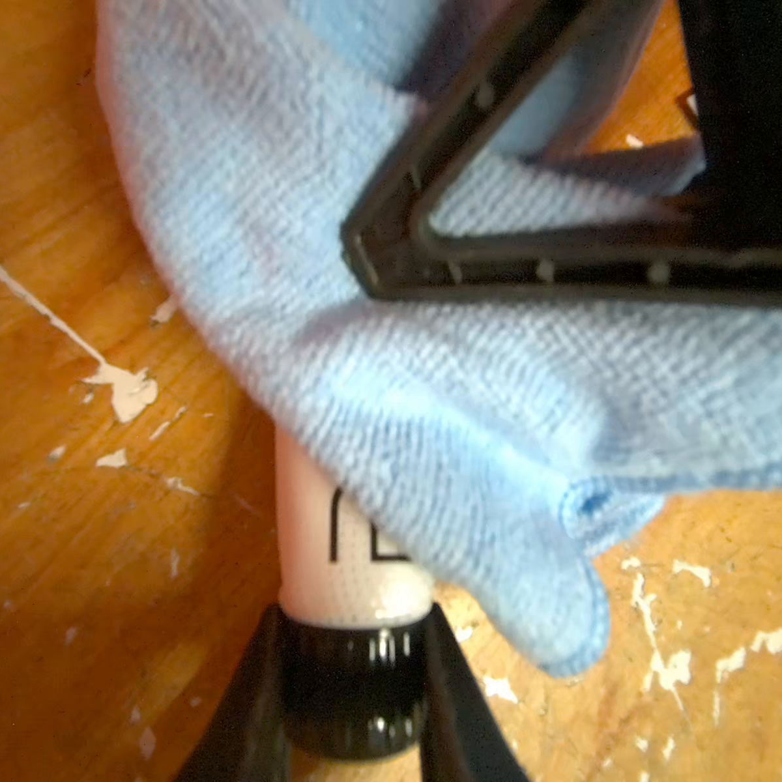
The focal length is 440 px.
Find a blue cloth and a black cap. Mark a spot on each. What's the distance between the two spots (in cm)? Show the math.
Blue cloth: at (511, 427), depth ~ 8.1 cm
Black cap: at (355, 674), depth ~ 7.5 cm
Difference across the image ~ 4.8 cm
Depth difference = 8.1 - 7.5 = 0.6 cm
Straight-line distance = sqrt(difference across the image**2 + depth difference**2) = sqrt(4.8**2 + 0.6**2) = 4.8 cm
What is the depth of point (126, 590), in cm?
9.0
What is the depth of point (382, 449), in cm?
7.9
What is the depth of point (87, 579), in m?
0.09
